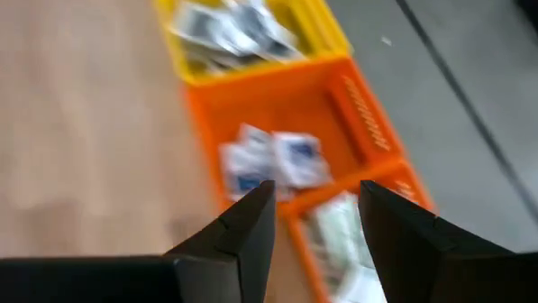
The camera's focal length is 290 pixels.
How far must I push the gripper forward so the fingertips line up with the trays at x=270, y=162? 13.1 centimeters
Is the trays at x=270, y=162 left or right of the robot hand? left
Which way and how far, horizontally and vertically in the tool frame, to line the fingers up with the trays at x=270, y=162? 2.9 centimeters to the left; 4.9 centimeters down
